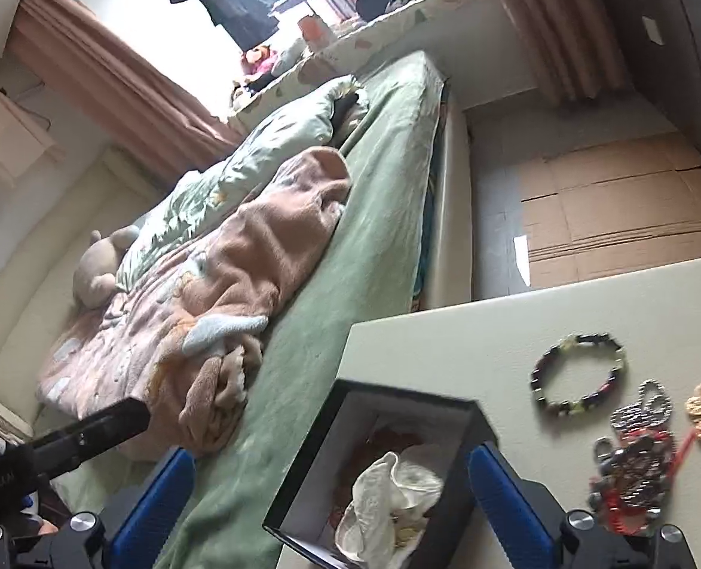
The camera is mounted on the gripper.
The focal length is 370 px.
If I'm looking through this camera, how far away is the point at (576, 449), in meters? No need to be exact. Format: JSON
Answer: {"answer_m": 0.17}
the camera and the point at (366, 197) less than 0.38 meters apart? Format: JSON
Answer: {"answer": false}
